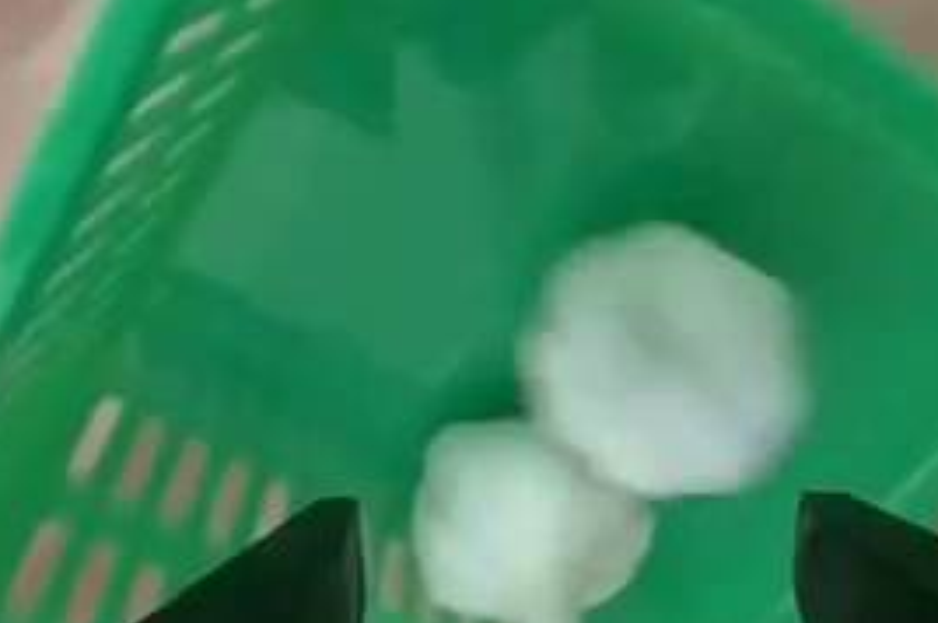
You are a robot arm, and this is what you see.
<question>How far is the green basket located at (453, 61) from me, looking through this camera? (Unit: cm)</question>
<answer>14.8 cm</answer>
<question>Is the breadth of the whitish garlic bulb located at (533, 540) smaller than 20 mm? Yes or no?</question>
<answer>no</answer>
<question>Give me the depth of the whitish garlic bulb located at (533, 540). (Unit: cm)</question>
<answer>15.6 cm</answer>
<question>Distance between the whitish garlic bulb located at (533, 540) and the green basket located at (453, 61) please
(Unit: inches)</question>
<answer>2.6 in</answer>
